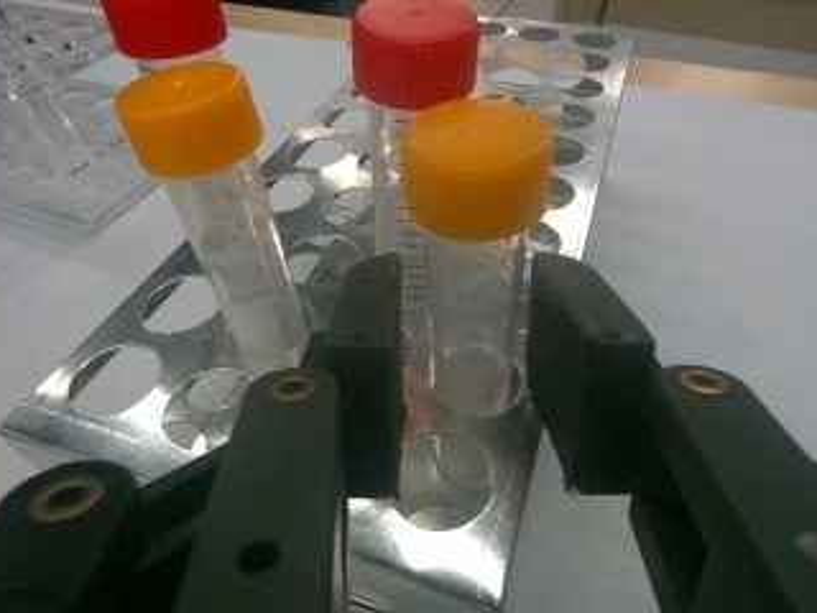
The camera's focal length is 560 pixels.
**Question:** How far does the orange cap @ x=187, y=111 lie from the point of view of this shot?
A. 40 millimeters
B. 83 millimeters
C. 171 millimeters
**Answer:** B

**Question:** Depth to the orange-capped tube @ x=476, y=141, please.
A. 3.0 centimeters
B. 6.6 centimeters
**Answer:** B

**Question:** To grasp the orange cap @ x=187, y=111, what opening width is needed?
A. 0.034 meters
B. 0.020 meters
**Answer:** B

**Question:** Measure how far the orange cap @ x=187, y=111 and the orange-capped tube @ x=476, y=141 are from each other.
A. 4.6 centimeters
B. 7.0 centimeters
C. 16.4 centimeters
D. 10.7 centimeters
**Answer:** A

